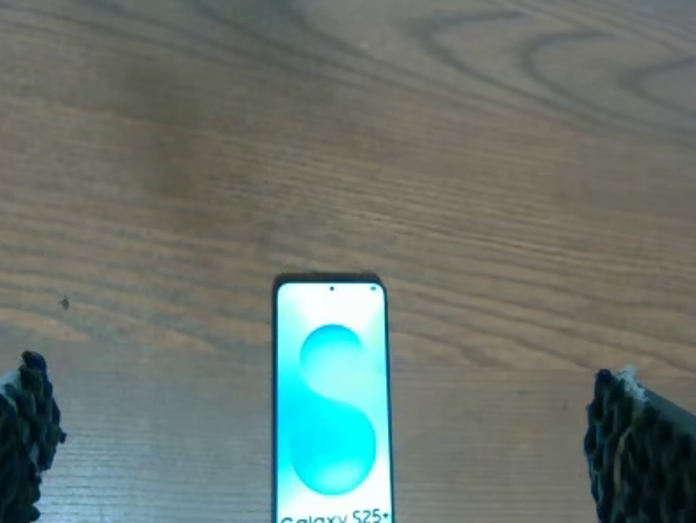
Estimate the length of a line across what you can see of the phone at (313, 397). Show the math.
True span ≈ 7.3 cm
Edge pixels: (273, 397), (389, 397)
Span in the image = 389 - 273 = 116 px
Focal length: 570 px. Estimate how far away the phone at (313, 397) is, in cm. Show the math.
Depth = focal length × true span / span in the image = 570 × 7.3 / 116 = 35.9 cm
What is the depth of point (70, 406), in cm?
32.0
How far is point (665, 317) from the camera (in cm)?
44.6
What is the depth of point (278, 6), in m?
0.411
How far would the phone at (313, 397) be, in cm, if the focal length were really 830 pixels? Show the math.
Depth = focal length × true span / span in the image = 830 × 7.3 / 116 = 52.2 cm
